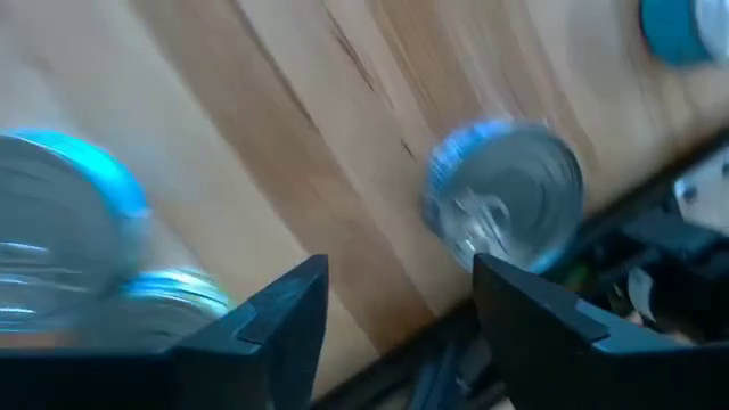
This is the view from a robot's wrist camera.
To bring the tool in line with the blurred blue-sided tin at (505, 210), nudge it right.
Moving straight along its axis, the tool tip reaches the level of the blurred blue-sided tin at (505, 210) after 89 mm.
